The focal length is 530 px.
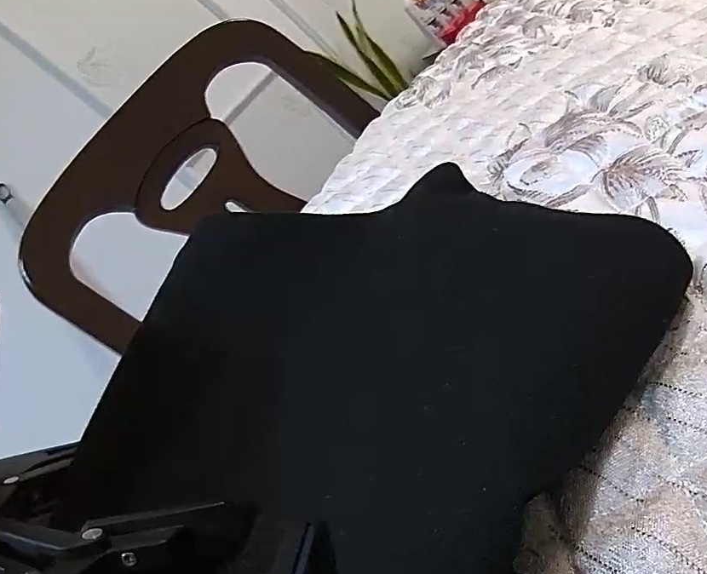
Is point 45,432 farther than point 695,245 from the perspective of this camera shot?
Yes

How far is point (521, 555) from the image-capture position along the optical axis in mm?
93

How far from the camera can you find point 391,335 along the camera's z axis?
148mm

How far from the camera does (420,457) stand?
0.113m

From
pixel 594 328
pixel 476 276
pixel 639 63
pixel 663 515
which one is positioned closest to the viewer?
pixel 663 515

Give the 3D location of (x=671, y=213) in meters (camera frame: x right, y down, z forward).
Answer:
(0.083, -0.024, 0.123)

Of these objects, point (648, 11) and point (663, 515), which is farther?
point (648, 11)

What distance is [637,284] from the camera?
10.8cm

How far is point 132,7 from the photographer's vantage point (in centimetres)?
122.9

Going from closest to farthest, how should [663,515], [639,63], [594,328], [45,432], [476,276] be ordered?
[663,515], [594,328], [476,276], [639,63], [45,432]

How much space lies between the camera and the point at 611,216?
4.89 inches

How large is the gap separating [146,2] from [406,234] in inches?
57.82

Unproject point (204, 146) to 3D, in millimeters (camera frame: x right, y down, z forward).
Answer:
(-149, -148, 514)

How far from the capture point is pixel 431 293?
0.480 ft

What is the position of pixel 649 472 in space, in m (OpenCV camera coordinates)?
(0.057, 0.033, 0.085)

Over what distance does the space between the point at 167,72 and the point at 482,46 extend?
329mm

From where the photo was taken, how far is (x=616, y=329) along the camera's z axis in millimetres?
105

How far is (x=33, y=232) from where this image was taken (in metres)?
0.440

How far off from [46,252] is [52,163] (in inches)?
35.31

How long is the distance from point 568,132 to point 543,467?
13.7cm

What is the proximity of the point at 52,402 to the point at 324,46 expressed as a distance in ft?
4.112

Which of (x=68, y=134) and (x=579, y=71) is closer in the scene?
(x=579, y=71)

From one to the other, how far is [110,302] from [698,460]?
47.7cm
